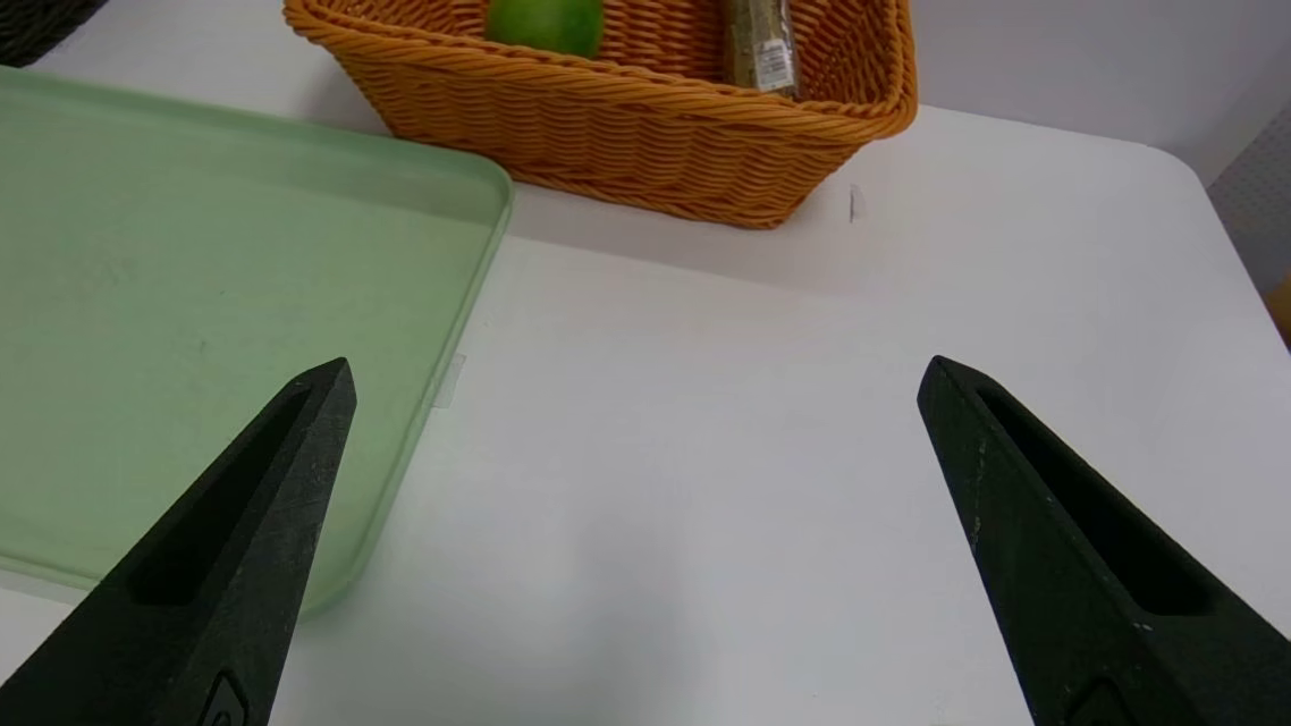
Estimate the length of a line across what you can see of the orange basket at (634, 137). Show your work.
Physical size ≈ 26.3 cm
Opposite edges: (378, 114), (916, 114)
Apparent size = 916 − 378 = 538 px
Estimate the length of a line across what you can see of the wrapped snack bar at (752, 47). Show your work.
Physical size ≈ 3.7 cm
Opposite edges: (726, 48), (794, 47)
Apparent size = √((794 − 726)² + (48 − 47)²) = 68 px
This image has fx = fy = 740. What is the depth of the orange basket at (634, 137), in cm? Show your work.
Depth = focal length × physical size / apparent size = 740 × 26.3 / 538 = 36.2 cm
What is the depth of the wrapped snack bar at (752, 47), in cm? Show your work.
Depth = focal length × physical size / apparent size = 740 × 3.7 / 68 = 40.3 cm
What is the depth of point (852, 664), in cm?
25.7
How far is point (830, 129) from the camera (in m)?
0.313
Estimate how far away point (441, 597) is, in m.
0.261
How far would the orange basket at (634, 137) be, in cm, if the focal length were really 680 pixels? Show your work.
Depth = focal length × physical size / apparent size = 680 × 26.3 / 538 = 33.2 cm
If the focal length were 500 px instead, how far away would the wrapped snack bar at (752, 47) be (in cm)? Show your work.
Depth = focal length × physical size / apparent size = 500 × 3.7 / 68 = 27.2 cm
